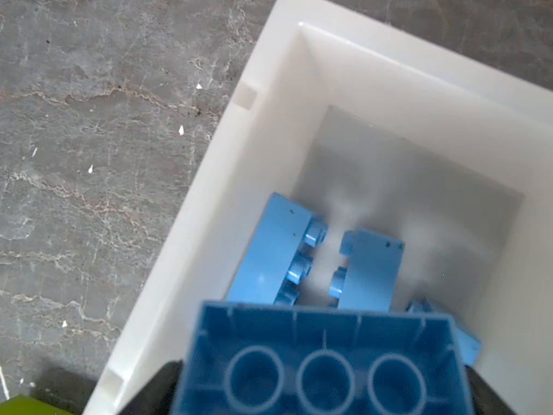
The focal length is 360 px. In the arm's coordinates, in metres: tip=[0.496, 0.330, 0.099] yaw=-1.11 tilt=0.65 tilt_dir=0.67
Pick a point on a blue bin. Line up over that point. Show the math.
Blue bin: pixel (441, 68)
Spot straight below the gripper: (344, 313)
Gap right in the image ~ 0.036 m
Gap up in the image ~ 0.078 m
Image right, in the arm's axes = (cos(yaw), sin(yaw)) = (cos(-1.11), sin(-1.11)) = (0.445, -0.896)
Image up, in the arm's axes = (-sin(yaw), cos(yaw)) = (0.896, 0.445)
Move = gap right * image right + gap up * image up = 0.036 * (0.445, -0.896) + 0.078 * (0.896, 0.445) = (0.086, 0.002) m
Target = tip + move = (0.496, 0.330) + (0.086, 0.002) = (0.582, 0.332) m
Distance to move = sqrt(0.086**2 + 0.002**2) = 0.086 m
Lined up to begin with (within 0.02 m)? 0.086 >= 0.02, so no
